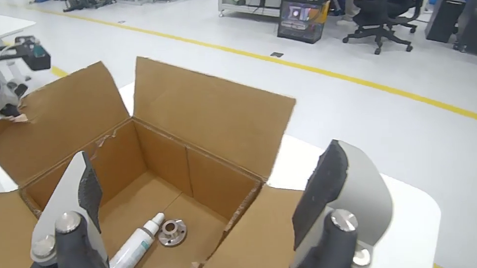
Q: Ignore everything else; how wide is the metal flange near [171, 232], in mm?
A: 51
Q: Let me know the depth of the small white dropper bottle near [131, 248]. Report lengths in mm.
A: 404
